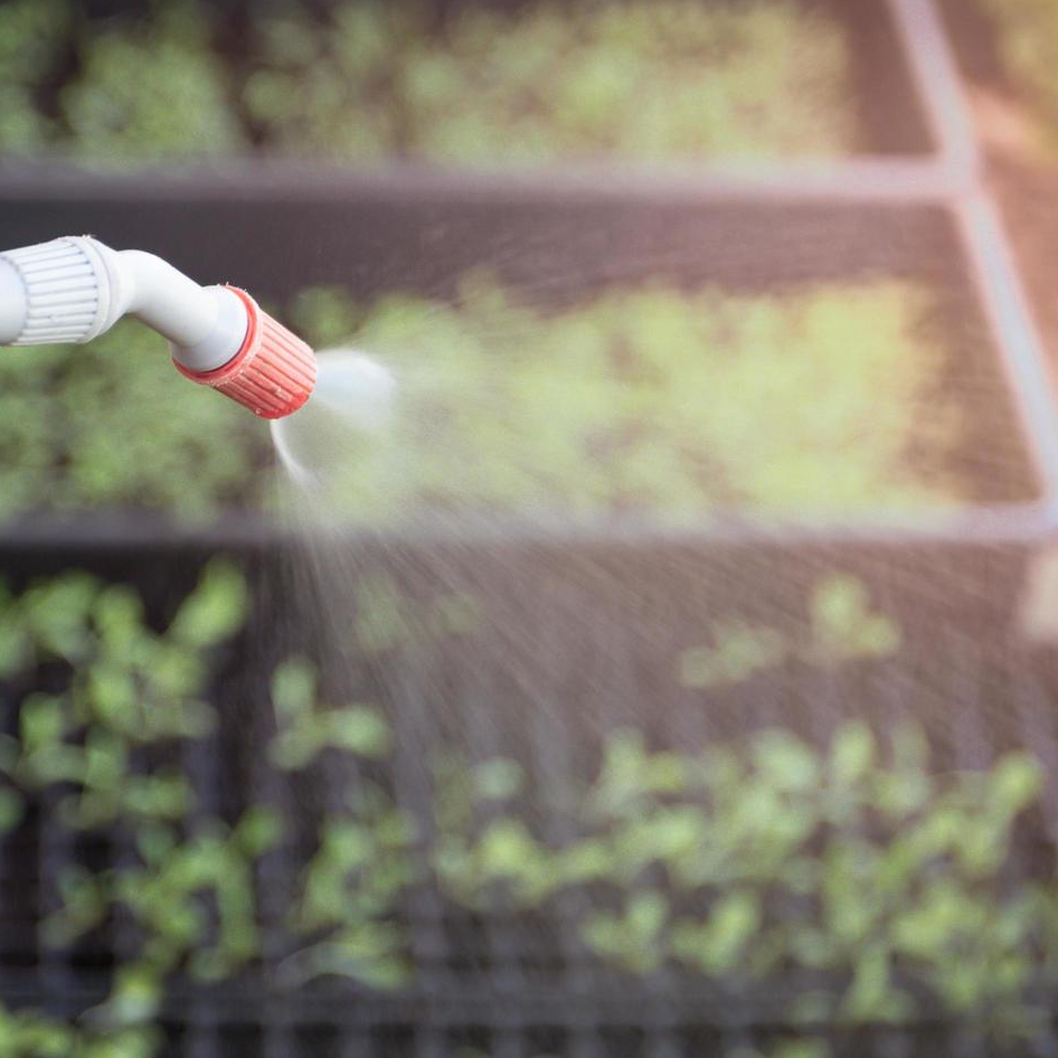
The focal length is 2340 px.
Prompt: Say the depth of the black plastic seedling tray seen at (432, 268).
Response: I'd estimate 110.4 cm.

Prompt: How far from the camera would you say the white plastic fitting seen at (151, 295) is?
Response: It's roughly 56.1 cm from the lens.

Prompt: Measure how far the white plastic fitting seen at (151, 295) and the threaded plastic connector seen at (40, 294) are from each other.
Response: Estimated: 3.8 cm.

